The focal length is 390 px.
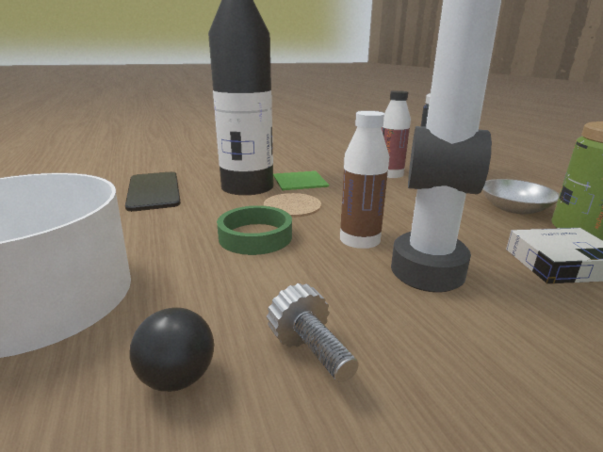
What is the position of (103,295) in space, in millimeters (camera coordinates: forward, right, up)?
(338, -172, -60)

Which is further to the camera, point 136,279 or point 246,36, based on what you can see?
point 246,36

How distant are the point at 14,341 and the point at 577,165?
1.970 feet

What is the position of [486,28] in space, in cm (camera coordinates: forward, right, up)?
(30.6, 14.5, 15.5)

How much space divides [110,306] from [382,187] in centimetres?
29.9

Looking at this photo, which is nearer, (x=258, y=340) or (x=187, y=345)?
(x=187, y=345)

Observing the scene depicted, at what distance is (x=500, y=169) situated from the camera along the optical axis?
758 mm

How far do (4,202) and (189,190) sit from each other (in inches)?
10.69

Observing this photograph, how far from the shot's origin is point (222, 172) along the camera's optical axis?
0.621 meters

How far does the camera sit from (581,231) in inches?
17.70

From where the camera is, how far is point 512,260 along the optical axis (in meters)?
0.440

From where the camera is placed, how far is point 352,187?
43.7cm

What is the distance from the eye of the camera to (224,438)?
0.239 m

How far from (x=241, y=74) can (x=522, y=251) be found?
42.2 centimetres

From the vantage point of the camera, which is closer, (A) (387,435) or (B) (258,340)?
(A) (387,435)

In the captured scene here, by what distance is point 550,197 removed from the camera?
56.8cm

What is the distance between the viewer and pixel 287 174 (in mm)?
707

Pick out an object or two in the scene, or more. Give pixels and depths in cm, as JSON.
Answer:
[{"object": "bottle", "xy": [397, 132], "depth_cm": 67.2}, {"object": "bolt", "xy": [303, 321], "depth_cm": 29.3}, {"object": "box", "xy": [559, 254], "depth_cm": 39.8}]
